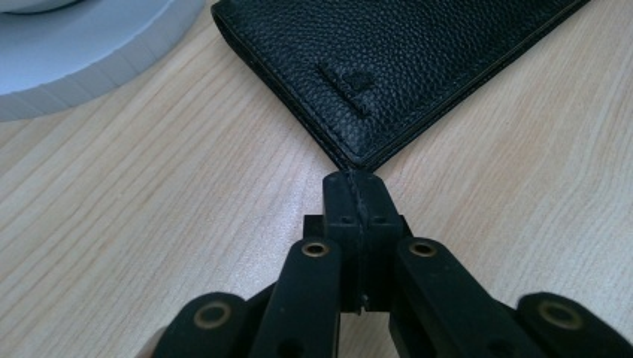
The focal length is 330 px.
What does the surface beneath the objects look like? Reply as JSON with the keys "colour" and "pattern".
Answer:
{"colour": "light beige", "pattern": "wood grain"}
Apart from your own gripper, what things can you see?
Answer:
black wallet, pale grey round object, wood-grain surface
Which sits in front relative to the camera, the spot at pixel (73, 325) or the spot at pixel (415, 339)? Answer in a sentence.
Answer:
It's the spot at pixel (415, 339).
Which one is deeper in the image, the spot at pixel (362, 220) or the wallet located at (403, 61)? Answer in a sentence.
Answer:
The wallet located at (403, 61) sits farther back.
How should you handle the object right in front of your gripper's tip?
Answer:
Grip it gently by an edge so its textured leather-like cover isn't scratched or creased.
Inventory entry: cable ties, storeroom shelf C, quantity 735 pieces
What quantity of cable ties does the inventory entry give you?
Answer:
735 pieces
